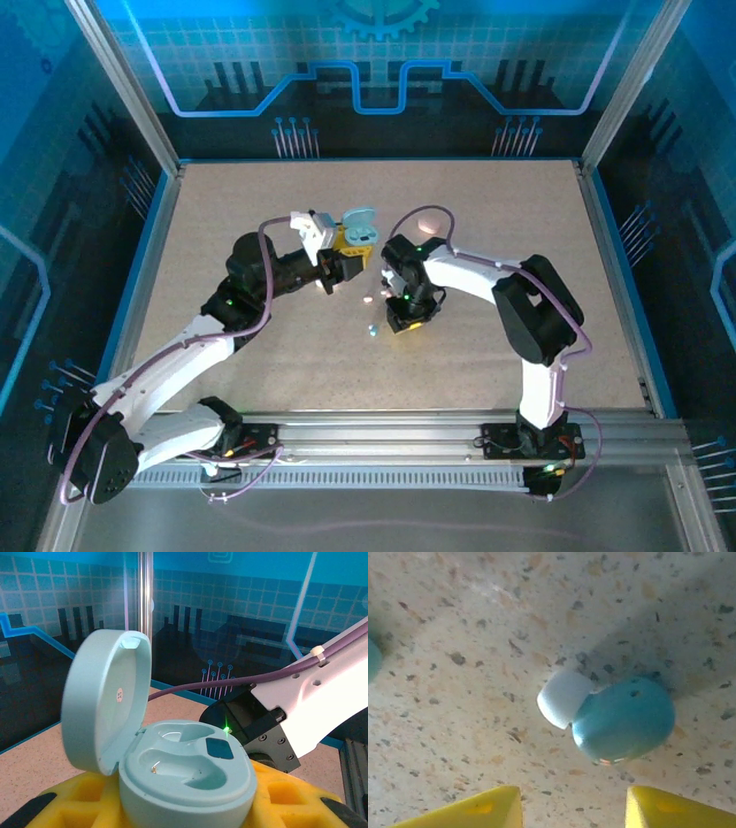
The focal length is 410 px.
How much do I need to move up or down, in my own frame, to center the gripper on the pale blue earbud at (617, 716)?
Up 2.6 centimeters.

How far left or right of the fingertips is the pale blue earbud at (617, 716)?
Right 0.8 centimeters.

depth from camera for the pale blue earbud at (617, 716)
Around 8.0 centimeters.

